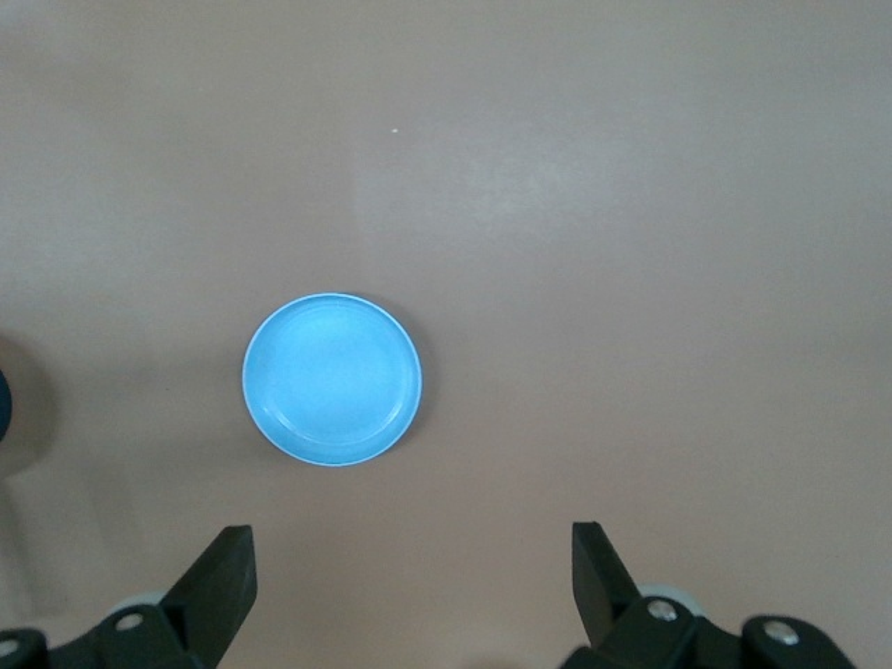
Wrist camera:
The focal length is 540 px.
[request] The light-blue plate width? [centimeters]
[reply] 19.6 cm
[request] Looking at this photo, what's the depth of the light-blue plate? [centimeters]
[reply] 61.0 cm
